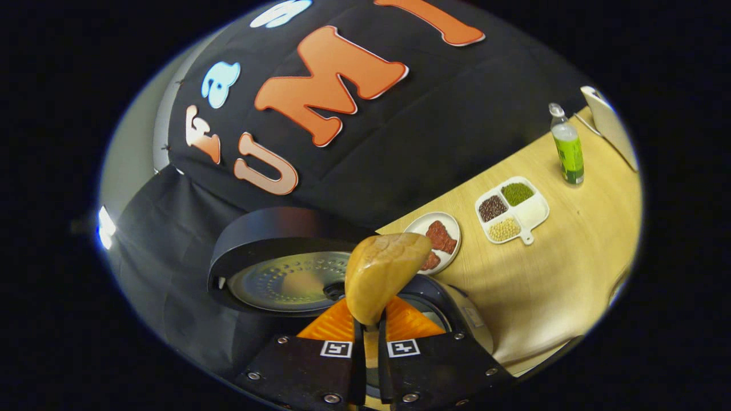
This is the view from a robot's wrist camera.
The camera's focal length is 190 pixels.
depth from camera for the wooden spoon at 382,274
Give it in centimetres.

about 7.8 centimetres

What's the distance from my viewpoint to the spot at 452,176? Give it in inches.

about 20.3 inches

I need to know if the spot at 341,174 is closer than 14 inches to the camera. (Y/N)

N

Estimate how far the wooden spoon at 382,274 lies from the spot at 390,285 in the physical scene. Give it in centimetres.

about 1.0 centimetres

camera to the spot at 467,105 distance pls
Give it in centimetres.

about 33.6 centimetres

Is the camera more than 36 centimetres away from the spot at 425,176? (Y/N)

Y

